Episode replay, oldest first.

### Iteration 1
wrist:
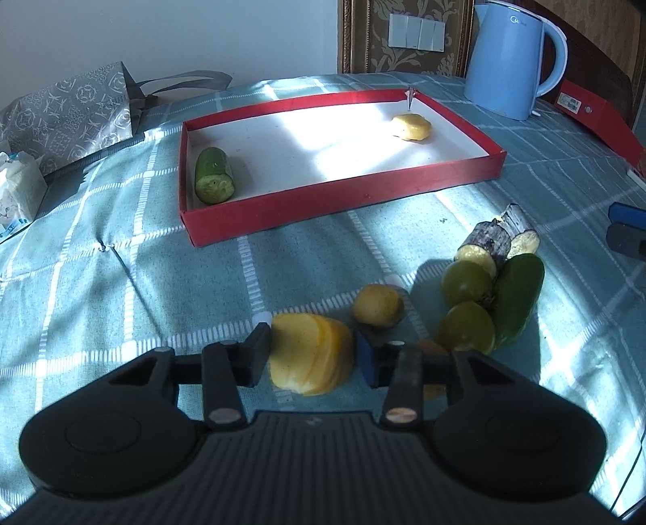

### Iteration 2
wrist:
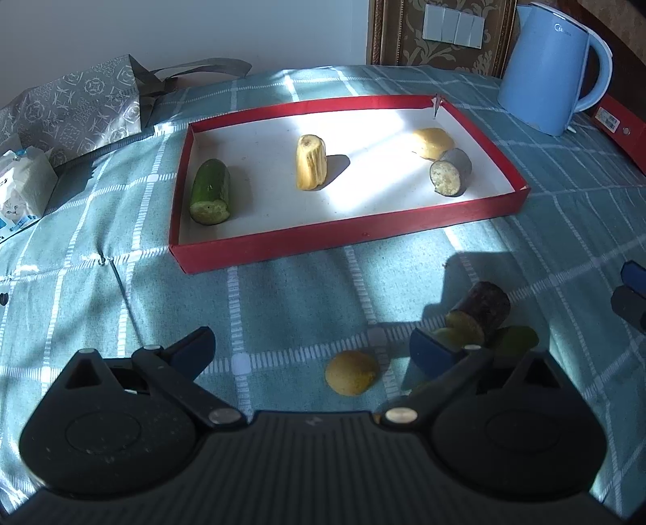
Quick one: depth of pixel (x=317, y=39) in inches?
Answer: 21.5
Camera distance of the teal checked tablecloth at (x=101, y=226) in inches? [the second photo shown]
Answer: 9.7
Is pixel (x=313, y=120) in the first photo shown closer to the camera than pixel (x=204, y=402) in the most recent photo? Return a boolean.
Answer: false
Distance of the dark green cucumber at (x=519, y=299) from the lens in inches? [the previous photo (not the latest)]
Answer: 5.9
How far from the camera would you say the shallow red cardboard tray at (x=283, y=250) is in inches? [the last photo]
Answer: 8.5
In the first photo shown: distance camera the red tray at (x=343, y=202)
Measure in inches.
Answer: 9.0
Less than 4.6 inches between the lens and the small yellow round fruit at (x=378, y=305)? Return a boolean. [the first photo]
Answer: false
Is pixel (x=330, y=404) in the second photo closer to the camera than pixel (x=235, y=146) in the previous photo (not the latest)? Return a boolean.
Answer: true
